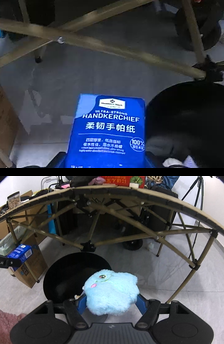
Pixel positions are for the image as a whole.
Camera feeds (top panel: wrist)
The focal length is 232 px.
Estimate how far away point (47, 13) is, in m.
0.73
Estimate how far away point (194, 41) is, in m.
0.33
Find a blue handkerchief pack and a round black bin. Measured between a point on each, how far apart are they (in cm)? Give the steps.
Blue handkerchief pack: at (107, 138), depth ≈ 14.9 cm
Round black bin: at (215, 137), depth ≈ 40.6 cm
Difference in the image plane ≈ 21.5 cm
Depth difference = 40.6 − 14.9 = 25.7 cm
Straight-line distance = √(difference in the image plane² + depth difference²) = √(21.5² + 25.7²) = 33.5 cm
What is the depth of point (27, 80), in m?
0.76
